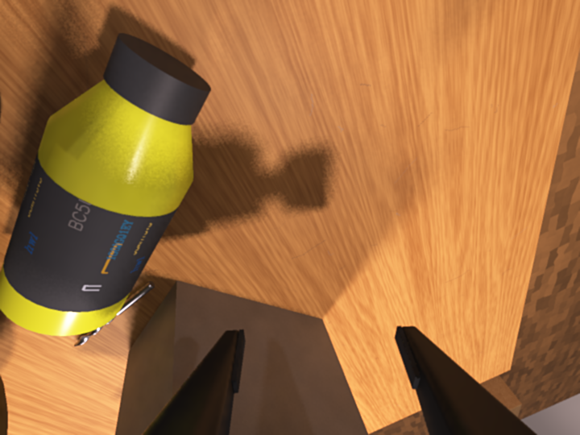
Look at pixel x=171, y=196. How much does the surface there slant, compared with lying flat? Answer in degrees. 46 deg.
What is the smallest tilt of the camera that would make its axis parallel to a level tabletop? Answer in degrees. 51 deg.
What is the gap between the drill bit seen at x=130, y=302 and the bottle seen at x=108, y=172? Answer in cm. 2 cm.
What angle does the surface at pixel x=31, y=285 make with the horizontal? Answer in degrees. 27 deg.
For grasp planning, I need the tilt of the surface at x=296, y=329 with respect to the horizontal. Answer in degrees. 90 deg.
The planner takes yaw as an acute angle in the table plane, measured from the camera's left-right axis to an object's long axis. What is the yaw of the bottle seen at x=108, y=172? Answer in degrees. 55 deg.
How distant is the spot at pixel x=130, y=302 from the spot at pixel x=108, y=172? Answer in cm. 12 cm.
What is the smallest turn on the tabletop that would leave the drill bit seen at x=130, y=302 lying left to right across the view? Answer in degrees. 36 deg.
